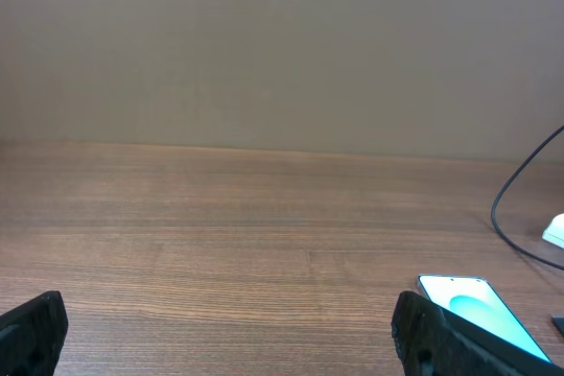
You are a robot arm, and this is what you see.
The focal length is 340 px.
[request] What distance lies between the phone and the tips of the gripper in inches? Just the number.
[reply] 12.9
